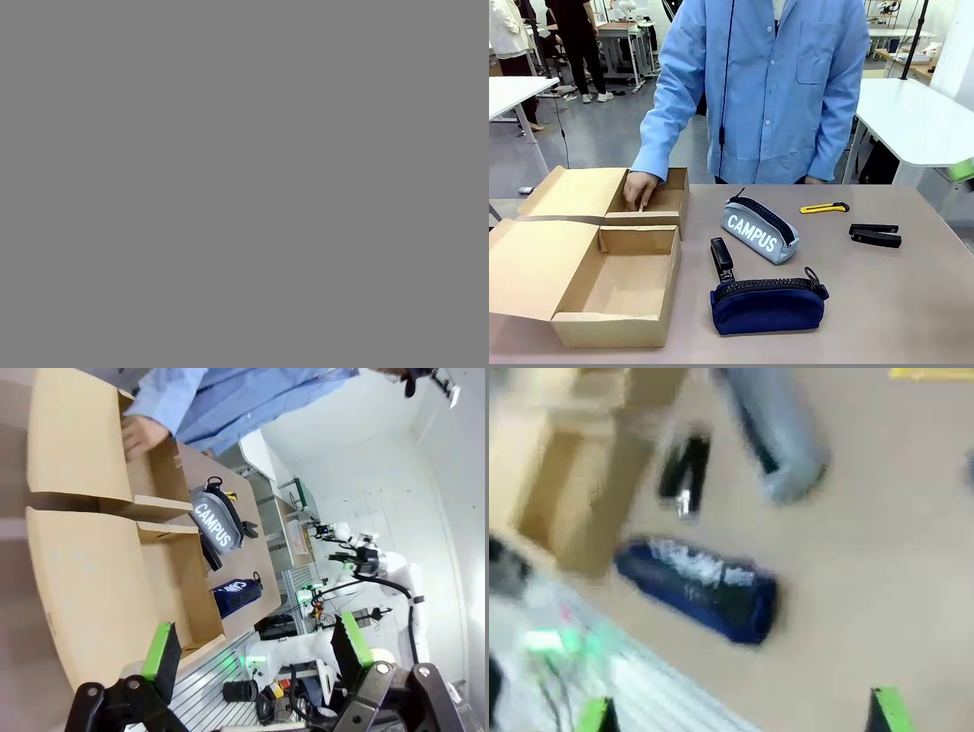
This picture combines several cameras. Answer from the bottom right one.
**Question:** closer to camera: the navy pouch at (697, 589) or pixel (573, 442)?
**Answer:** the navy pouch at (697, 589)

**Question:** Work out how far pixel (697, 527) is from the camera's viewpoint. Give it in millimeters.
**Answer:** 571 mm

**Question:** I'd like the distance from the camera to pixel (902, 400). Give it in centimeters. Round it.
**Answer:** 45 cm

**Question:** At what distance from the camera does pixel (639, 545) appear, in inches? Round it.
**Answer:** 21 in

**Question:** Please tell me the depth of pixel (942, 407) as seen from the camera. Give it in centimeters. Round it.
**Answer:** 42 cm

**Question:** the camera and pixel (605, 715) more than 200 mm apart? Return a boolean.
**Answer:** false

